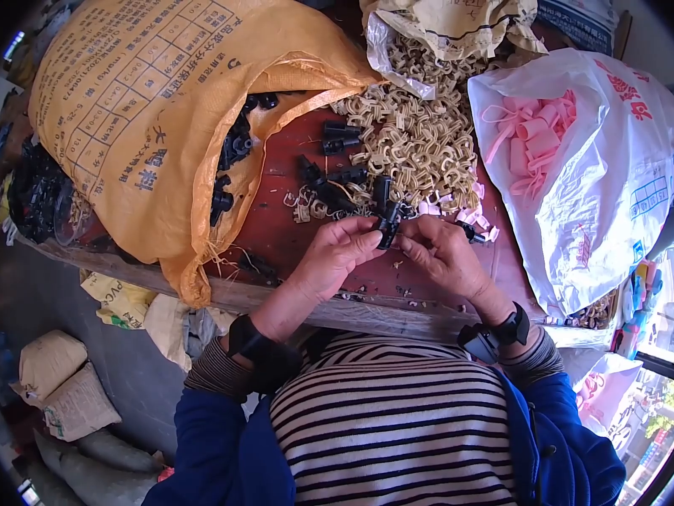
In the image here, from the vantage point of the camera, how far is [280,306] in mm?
270

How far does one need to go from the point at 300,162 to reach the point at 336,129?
7.1cm

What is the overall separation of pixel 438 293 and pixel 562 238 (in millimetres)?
252

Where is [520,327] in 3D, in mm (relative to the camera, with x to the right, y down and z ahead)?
(217, 87, 242)

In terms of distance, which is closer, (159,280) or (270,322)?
(270,322)

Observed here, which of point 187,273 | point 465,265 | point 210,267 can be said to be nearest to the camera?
point 465,265

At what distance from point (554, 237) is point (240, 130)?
525mm

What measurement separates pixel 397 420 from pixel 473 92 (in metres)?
0.46

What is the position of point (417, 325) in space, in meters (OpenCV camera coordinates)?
(0.112, 0.100, 0.341)

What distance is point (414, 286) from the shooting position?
360 millimetres

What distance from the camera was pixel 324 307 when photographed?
0.34 metres

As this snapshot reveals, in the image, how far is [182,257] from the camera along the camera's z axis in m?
0.31

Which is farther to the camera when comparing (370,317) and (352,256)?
(370,317)

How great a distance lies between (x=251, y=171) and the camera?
14.11 inches

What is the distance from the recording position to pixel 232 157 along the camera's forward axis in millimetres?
324

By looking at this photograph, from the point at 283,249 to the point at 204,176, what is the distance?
152 millimetres

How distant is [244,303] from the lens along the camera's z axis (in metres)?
0.34

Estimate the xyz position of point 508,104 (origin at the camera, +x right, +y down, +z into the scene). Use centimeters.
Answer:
(30.0, -26.9, 33.0)

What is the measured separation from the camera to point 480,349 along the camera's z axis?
0.28 metres

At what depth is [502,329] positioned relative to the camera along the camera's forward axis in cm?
26.2

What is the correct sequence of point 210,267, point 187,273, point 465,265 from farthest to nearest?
point 210,267, point 187,273, point 465,265

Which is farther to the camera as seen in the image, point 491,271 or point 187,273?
point 491,271

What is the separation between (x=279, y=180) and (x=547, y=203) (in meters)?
0.41
